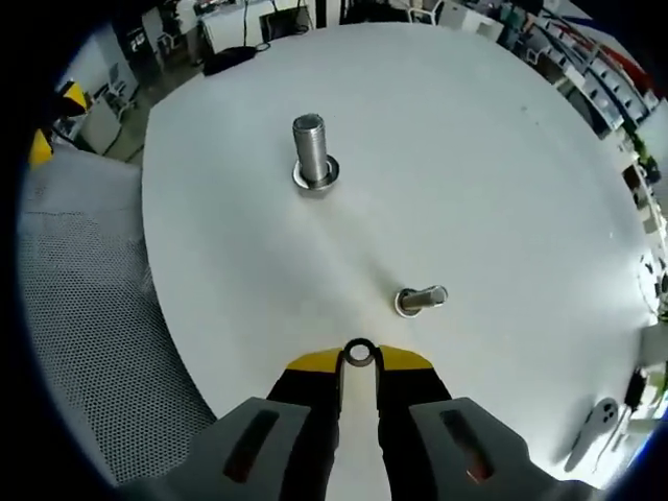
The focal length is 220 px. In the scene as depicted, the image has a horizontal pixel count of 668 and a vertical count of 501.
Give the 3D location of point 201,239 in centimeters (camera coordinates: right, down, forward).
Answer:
(-12.7, -1.0, 15.9)

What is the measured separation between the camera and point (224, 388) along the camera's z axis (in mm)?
125

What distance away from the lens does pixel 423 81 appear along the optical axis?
0.783ft

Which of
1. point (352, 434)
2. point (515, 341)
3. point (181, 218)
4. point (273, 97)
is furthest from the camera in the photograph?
point (273, 97)

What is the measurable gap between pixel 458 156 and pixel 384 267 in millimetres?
146

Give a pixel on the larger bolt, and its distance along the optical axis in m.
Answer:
(311, 153), 0.130 m

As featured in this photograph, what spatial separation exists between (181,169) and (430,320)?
0.940ft

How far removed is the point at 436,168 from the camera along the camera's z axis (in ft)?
0.613

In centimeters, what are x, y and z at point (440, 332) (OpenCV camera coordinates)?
(6.6, 5.9, 14.5)

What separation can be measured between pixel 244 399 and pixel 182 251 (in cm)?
13.5

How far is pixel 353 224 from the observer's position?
16.6cm

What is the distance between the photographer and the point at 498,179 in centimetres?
19.0

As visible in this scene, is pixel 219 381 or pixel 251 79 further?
pixel 251 79

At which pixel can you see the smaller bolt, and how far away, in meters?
(420, 299), 0.110 meters

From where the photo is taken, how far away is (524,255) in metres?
0.166

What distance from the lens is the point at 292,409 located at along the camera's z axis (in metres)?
0.057

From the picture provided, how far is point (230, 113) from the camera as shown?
0.207m

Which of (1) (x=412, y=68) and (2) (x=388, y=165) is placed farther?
(1) (x=412, y=68)

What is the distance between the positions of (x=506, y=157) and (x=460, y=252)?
15.9 centimetres
